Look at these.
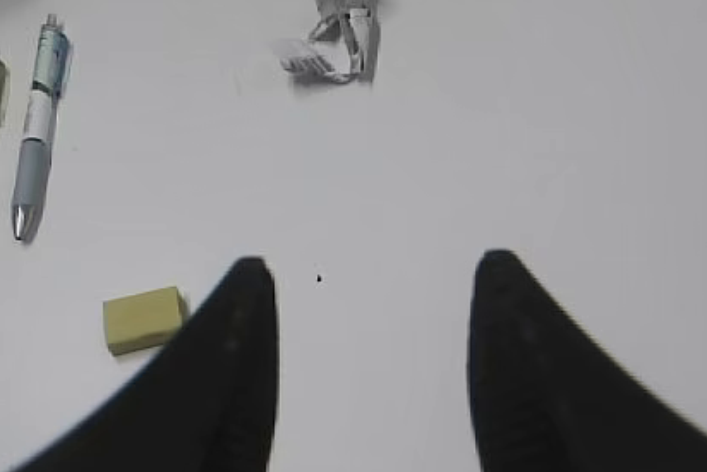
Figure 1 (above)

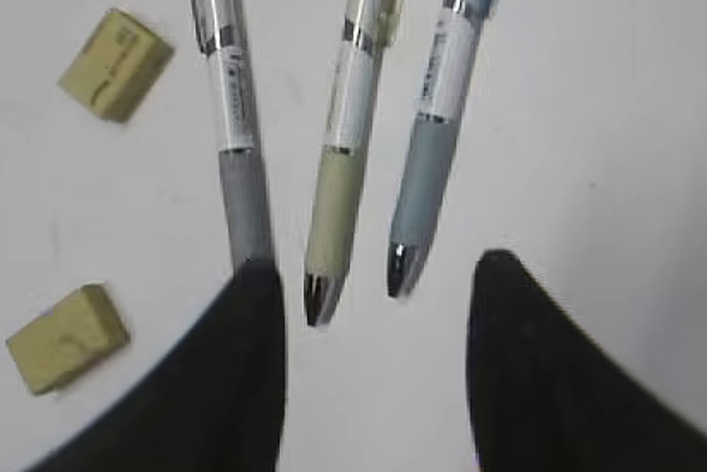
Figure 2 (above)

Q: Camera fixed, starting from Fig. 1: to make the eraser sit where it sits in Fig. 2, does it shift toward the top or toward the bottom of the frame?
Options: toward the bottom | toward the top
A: toward the top
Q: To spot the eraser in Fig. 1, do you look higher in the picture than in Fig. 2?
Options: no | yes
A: no
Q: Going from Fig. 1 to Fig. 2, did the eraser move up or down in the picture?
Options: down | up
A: up
